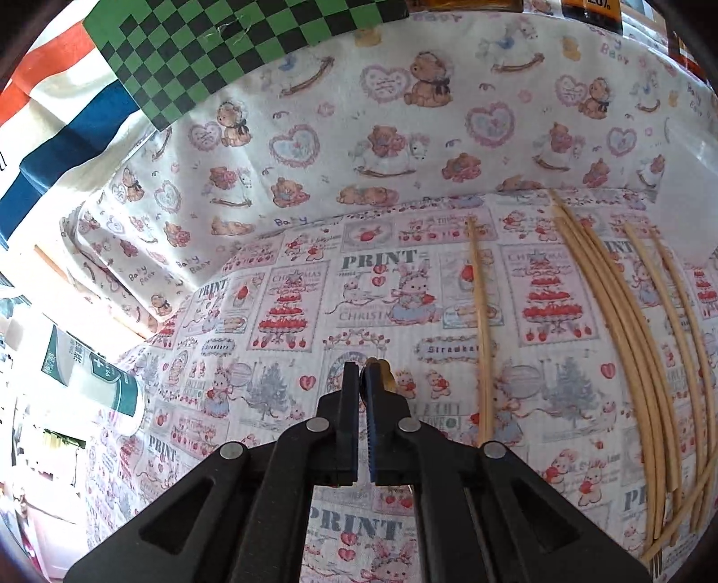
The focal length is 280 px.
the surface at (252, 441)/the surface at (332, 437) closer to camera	the surface at (332, 437)
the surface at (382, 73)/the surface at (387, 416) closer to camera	the surface at (387, 416)
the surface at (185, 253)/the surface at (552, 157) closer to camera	the surface at (552, 157)
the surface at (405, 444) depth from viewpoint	6.9 centimetres
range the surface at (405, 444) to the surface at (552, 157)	21.6 centimetres
